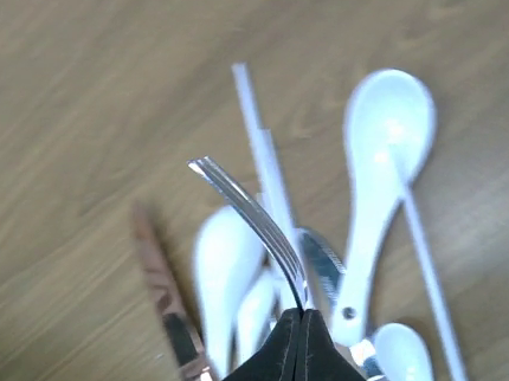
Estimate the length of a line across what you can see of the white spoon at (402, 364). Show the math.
Physical span ≈ 2.5 cm
Edge pixels: (381, 370), (428, 358)
Apparent span = √((428 - 381)² + (370 - 358)²) = 49 px
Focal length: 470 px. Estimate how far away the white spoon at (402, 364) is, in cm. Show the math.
Depth = focal length · physical span / apparent span = 470 · 2.5 / 49 = 24.0 cm
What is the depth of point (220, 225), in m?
0.257
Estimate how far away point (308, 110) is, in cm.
26.0
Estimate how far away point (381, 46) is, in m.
0.249
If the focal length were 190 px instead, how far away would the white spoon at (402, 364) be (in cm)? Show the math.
Depth = focal length · physical span / apparent span = 190 · 2.5 / 49 = 9.7 cm
